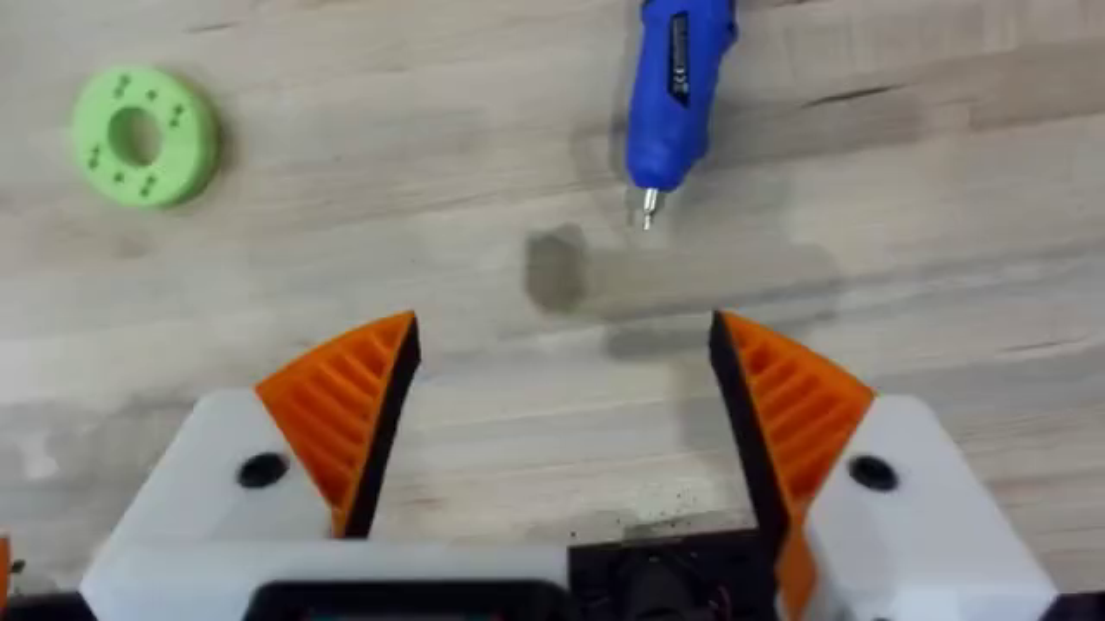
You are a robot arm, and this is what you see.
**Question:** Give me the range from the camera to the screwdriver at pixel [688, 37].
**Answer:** Approximately 35.4 cm.

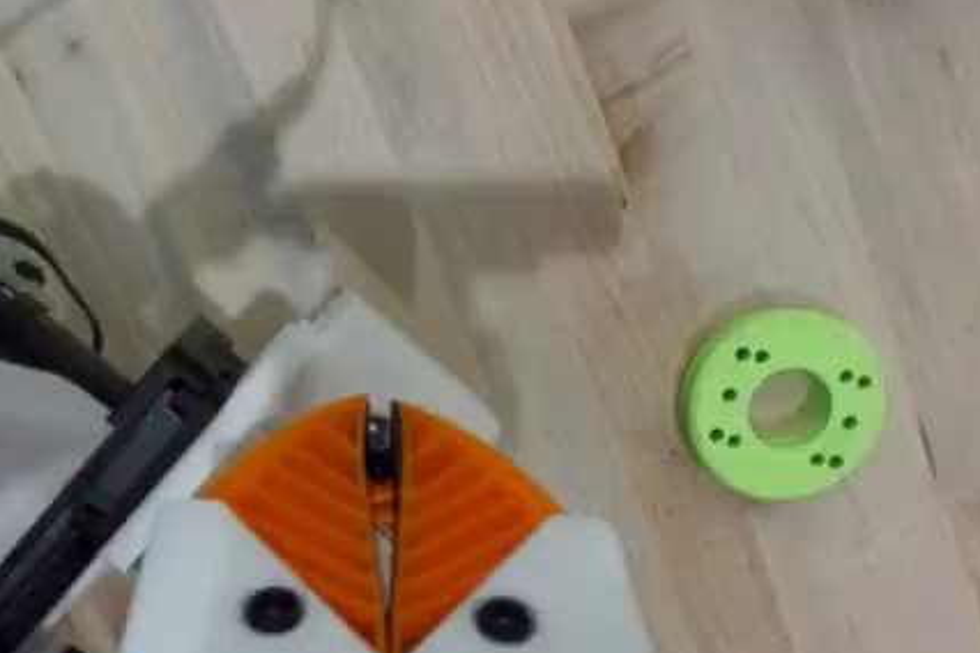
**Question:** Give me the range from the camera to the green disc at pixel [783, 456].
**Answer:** Approximately 38.3 cm.

